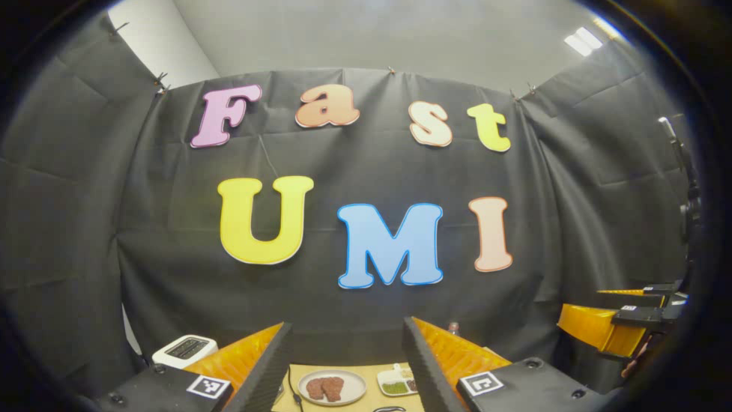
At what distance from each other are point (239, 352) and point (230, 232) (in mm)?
749

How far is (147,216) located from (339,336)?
36.24 inches

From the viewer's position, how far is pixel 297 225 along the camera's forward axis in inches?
30.29

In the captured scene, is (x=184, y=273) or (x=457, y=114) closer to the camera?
(x=184, y=273)

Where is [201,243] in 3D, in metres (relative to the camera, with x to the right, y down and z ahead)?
(-0.591, 0.148, 0.704)

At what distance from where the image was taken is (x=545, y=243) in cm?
79.9

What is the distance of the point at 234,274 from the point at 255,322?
215 mm

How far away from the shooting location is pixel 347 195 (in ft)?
2.699

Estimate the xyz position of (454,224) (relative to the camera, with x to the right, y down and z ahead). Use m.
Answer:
(0.323, 0.072, 0.828)

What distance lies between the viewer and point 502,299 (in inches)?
31.00

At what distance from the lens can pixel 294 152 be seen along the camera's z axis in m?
0.835

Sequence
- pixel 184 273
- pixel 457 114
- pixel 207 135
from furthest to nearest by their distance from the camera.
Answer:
pixel 457 114, pixel 207 135, pixel 184 273

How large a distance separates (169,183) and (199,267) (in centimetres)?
40.2

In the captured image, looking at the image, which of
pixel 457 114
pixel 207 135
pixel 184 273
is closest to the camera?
pixel 184 273

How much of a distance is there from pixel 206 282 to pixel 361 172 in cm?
72.9

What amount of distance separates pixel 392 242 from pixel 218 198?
650mm

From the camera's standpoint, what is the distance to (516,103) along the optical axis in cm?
94.8

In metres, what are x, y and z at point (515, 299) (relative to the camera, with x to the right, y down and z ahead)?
(0.644, 0.426, 0.792)

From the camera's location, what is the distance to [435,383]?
0.236ft

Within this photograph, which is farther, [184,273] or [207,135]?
[207,135]

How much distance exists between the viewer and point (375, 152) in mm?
865

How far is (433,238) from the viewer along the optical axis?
80.2 centimetres

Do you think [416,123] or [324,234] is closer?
[324,234]
